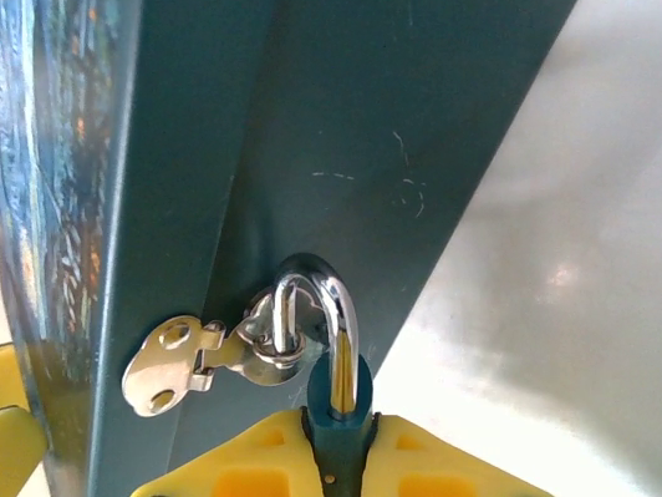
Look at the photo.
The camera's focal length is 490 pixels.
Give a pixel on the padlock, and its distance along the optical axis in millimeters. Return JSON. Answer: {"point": [341, 344], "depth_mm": 76}
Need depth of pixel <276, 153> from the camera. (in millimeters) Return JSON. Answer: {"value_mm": 78}
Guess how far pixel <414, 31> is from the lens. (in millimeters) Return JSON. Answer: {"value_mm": 79}
